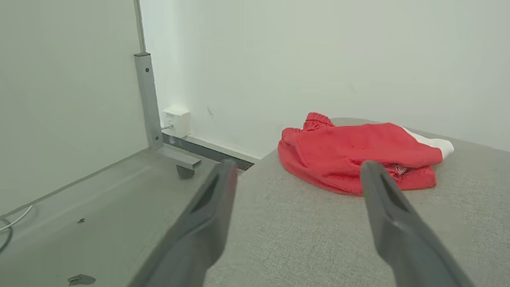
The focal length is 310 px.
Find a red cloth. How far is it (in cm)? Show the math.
Position in the image: (325, 150)
Endpoints: (278, 146), (431, 167)
Span in pixels = √((431 − 278)² + (167 − 146)²) = 154 px
Actual span ≈ 20.9 cm
Depth = focal length × actual span ÷ span in pixels = 310 × 20.9 ÷ 154 = 42.1 cm
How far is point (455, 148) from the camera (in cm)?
48.3
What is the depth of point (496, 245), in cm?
29.8
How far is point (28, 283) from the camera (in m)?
0.67
